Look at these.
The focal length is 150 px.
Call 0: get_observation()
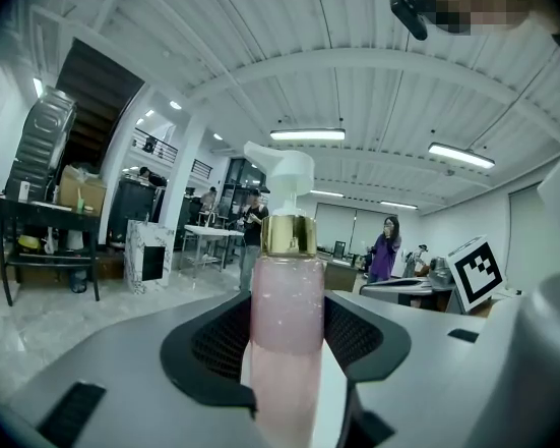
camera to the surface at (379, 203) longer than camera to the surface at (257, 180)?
no

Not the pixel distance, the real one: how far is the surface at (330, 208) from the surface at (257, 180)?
~299 centimetres

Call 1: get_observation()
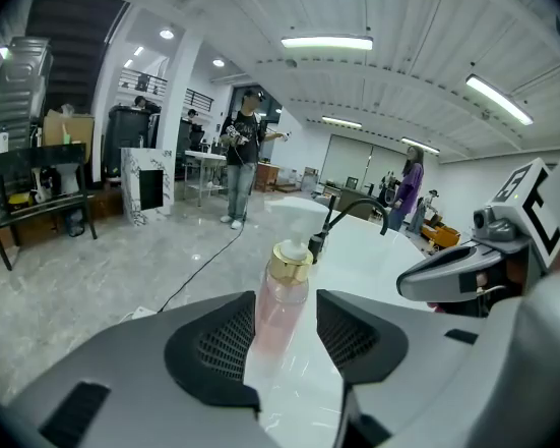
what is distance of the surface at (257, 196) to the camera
~351 centimetres

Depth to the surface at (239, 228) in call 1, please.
~188 centimetres

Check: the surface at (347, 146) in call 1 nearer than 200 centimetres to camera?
no

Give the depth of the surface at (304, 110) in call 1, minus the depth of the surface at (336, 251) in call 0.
-109 centimetres

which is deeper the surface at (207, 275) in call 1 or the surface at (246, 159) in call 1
the surface at (246, 159) in call 1

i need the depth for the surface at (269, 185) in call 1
~451 centimetres

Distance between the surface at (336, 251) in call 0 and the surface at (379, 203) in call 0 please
~221 centimetres

